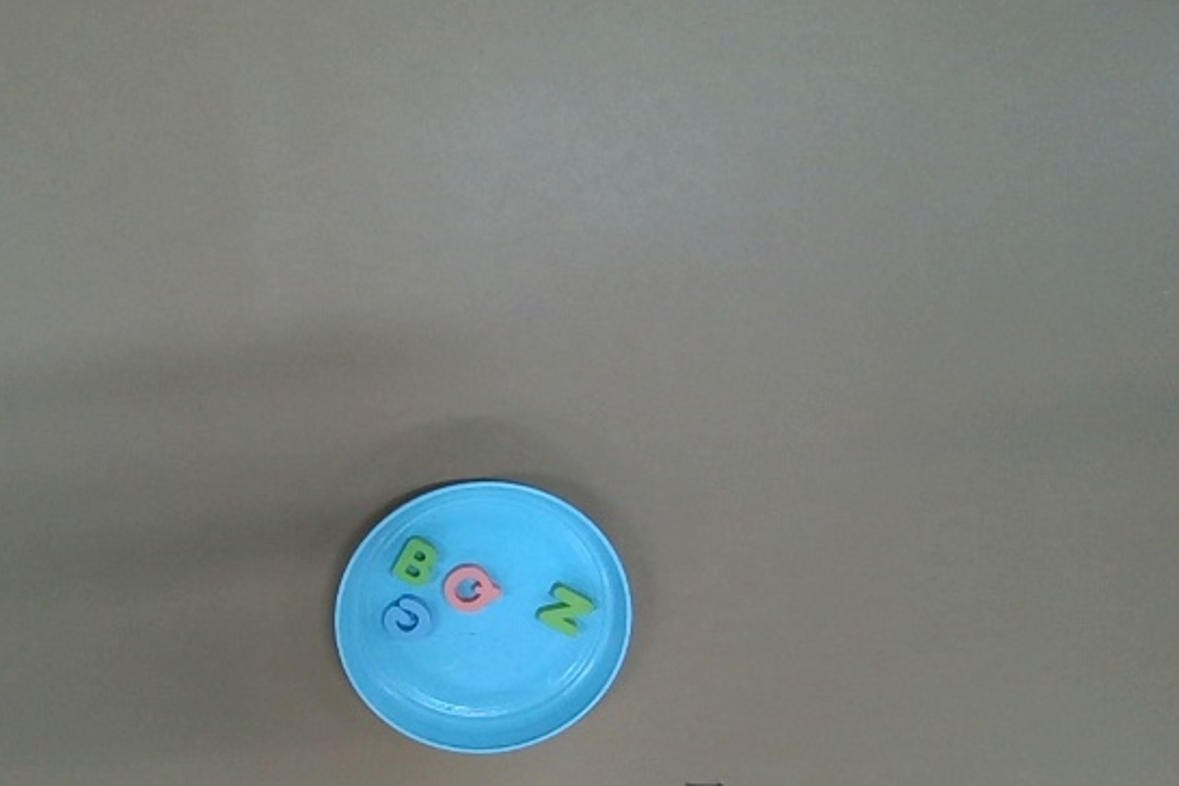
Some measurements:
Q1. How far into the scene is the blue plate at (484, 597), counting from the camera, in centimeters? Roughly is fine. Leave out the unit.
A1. 57

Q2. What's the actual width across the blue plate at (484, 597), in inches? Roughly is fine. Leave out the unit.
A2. 8

